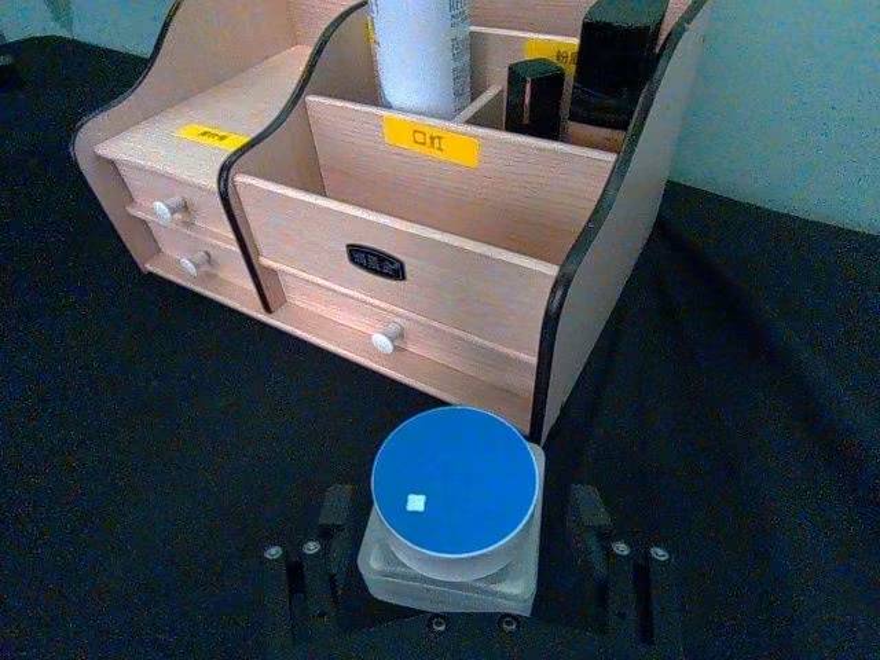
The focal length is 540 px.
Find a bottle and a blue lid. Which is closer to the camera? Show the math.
Bottle: at (422, 35), depth ≈ 23.1 cm
Blue lid: at (465, 454), depth ≈ 15.6 cm
Compare the depths: 15.6 < 23.1
Closer: blue lid
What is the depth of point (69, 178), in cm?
45.3
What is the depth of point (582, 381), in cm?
26.6
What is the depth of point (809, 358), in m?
0.259
